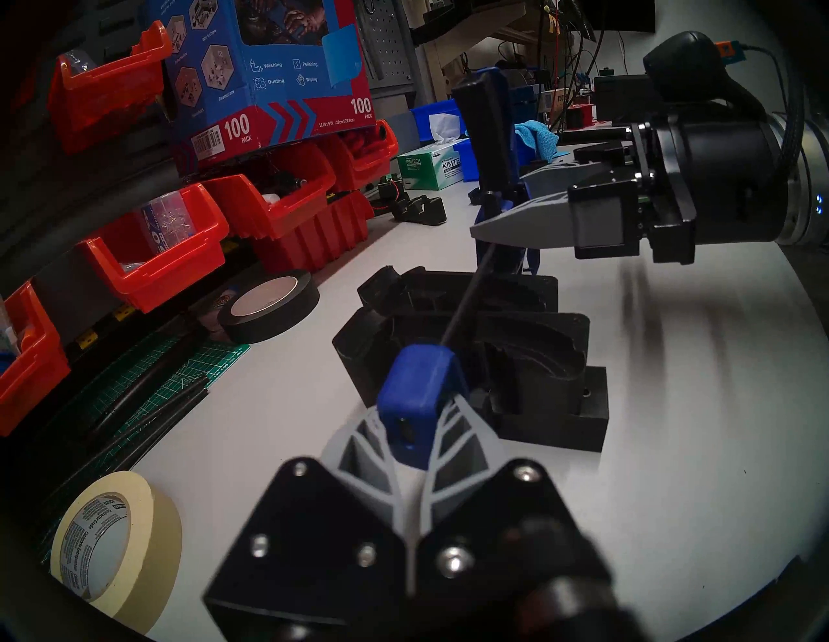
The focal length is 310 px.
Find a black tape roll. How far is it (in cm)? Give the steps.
Position in the image: (272, 306)
Opposite edges: (223, 328), (315, 287)
Size in pixels = sqrt((315 - 223)**2 + (328 - 287)**2) = 101 px
Physical size ~ 10.2 cm
Distance = focal length * physical size / size in pixels = 310 * 10.2 / 101 = 31.3 cm
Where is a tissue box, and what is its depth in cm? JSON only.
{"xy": [269, 72], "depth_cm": 23.6}
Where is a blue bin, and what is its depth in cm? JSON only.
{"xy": [418, 116], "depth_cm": 69.3}
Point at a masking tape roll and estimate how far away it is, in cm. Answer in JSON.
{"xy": [142, 522], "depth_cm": 13.2}
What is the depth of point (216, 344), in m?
0.325
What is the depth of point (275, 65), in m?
0.239
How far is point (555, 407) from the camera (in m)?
0.134
